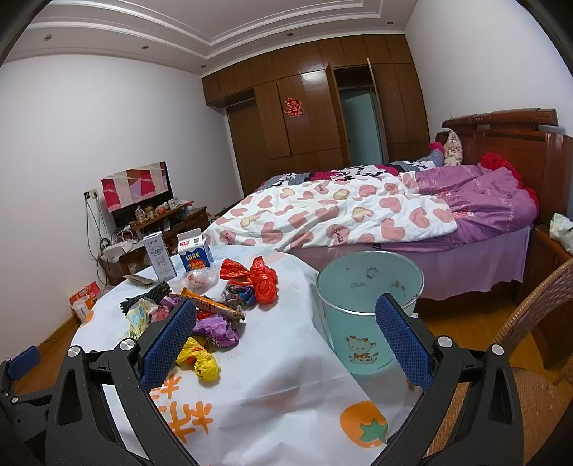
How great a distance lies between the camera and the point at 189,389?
214mm

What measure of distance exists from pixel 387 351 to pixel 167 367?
1.406 ft

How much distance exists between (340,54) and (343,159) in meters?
1.793

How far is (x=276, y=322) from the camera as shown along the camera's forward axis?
1.069 ft

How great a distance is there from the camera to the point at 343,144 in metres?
3.034

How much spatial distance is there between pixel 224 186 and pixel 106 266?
2698 millimetres

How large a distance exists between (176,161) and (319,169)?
2.178 m

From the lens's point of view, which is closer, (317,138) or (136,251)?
(136,251)

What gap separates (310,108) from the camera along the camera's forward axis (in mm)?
3017

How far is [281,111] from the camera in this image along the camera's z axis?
124.30 inches

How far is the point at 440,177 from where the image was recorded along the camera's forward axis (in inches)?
44.49

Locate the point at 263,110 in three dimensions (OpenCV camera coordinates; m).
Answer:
(-0.328, -2.054, 3.214)

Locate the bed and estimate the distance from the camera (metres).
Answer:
(358,214), 0.959 metres

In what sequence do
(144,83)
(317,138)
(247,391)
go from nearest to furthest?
(247,391) < (144,83) < (317,138)

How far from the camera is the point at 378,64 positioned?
7.923ft

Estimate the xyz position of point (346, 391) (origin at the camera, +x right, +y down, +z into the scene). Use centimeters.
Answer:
(9.0, 22.4, 25.0)

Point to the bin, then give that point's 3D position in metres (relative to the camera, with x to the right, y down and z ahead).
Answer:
(369, 322), at (0.139, 0.142, 0.322)

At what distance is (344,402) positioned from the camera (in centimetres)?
24.0

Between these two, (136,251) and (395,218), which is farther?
(136,251)
